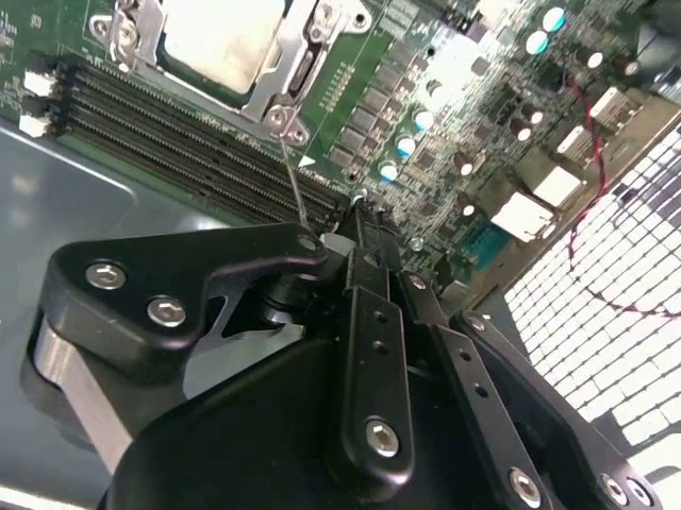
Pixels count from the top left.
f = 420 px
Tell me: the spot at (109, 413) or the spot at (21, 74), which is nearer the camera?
spot at (109, 413)
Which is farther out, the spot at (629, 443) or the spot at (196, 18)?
spot at (196, 18)
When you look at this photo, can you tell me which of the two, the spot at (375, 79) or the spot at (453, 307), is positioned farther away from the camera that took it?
spot at (453, 307)
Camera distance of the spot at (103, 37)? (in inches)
7
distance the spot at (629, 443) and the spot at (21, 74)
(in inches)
11
